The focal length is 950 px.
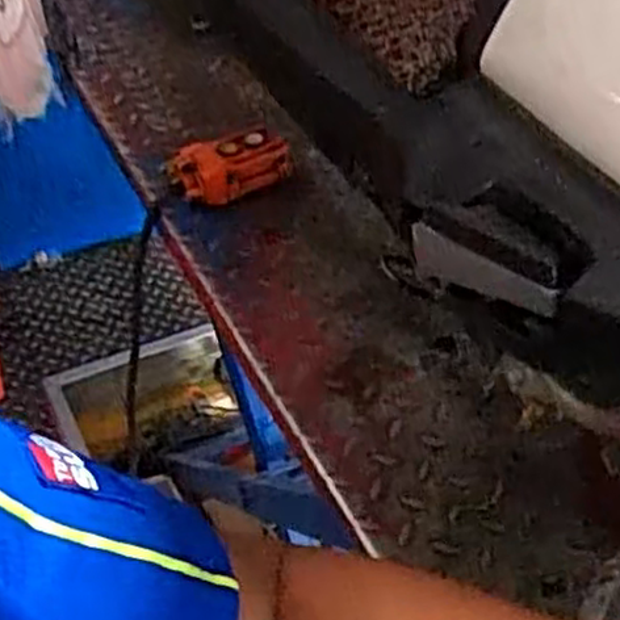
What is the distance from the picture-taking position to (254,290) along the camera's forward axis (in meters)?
0.919

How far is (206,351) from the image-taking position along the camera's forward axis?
2.200 m

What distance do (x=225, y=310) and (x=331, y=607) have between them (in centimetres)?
54.9

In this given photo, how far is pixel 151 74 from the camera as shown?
1118 millimetres

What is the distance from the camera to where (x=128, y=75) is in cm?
114.2

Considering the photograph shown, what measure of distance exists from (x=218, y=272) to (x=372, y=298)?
0.156m

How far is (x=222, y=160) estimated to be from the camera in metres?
0.969

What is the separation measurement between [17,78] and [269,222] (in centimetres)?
38.0

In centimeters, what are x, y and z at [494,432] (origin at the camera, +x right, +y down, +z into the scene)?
(15.8, 10.5, 79.5)

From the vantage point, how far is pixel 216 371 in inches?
87.49

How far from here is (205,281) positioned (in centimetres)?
91.6

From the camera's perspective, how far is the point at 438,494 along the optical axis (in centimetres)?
78.4

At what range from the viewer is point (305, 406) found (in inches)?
32.59

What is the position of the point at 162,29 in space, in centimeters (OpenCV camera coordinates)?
(-16.1, -30.5, 108.2)

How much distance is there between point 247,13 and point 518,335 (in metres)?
0.462

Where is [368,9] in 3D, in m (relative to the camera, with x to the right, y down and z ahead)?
(0.040, -0.198, 0.650)

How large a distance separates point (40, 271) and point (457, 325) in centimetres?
154.8

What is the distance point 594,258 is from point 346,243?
56.8cm
